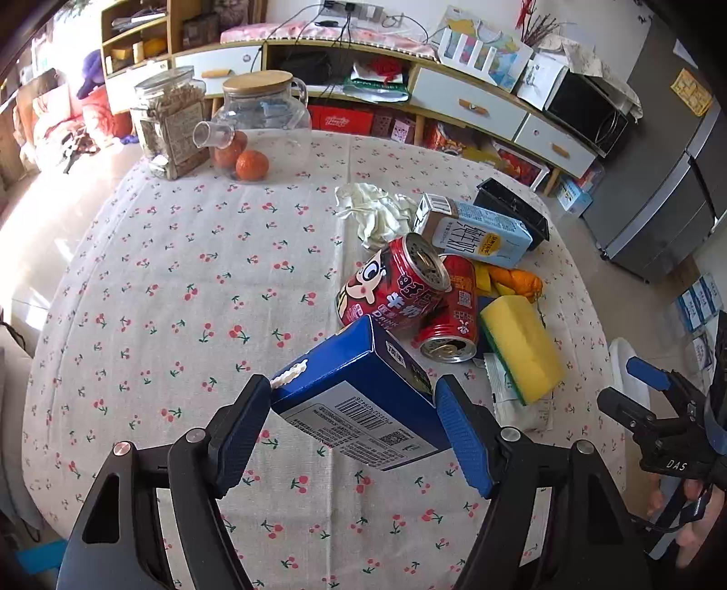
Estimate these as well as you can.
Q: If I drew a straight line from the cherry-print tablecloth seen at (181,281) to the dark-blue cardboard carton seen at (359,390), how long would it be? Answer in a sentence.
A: The vector from the cherry-print tablecloth seen at (181,281) to the dark-blue cardboard carton seen at (359,390) has a length of 20.8cm.
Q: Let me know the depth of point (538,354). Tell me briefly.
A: Point (538,354) lies at roughly 17.1cm from the camera.
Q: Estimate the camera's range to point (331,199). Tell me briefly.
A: The depth of point (331,199) is 29.4cm.
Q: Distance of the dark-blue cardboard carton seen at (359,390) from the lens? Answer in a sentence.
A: From the lens, the dark-blue cardboard carton seen at (359,390) is about 9.2cm away.
